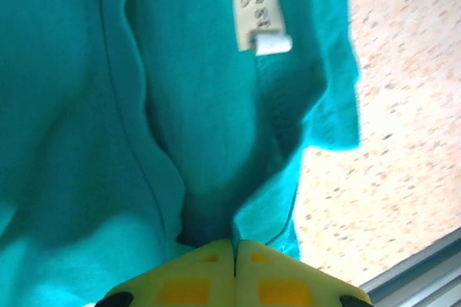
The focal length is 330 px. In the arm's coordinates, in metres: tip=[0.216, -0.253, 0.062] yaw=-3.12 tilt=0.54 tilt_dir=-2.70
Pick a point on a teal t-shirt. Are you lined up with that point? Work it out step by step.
Teal t-shirt: at (126, 138)
Where the gripper would land: (209, 228)
Gap right in the picture ≈ -0.020 m
Gap up in the picture ≈ 0.028 m
Picture right, in the arm's axes = (cos(yaw), sin(yaw)) = (cos(-3.12), sin(-3.12)) = (-1.000, -0.022)
Picture up, in the arm's axes = (-sin(yaw), cos(yaw)) = (0.022, -1.000)
Move = gap right × picture right + gap up × picture up = -0.020 × (-1.000, -0.022) + 0.028 × (0.022, -1.000) = (0.021, -0.028) m
Target = tip + move = (0.216, -0.253) + (0.021, -0.028) = (0.237, -0.281) m
Length of the move = √(0.021² + (-0.028)²) = 0.035 m
Lined up (within 0.02 m)? 0.035 ≥ 0.02, so no
